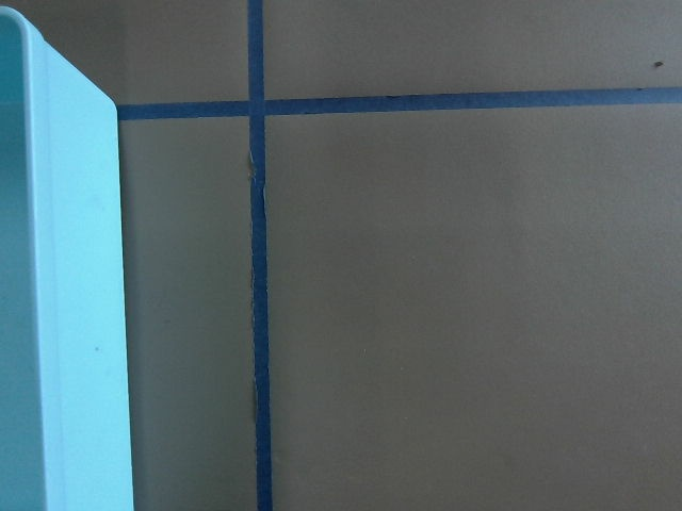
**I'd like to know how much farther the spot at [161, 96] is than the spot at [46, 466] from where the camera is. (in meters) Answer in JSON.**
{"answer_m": 0.106}

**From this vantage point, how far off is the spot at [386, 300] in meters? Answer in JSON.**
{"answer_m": 0.325}

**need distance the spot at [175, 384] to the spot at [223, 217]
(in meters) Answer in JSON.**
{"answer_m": 0.116}

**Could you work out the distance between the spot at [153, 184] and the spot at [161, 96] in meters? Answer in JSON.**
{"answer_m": 0.059}

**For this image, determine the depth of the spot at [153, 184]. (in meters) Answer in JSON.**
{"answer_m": 0.329}

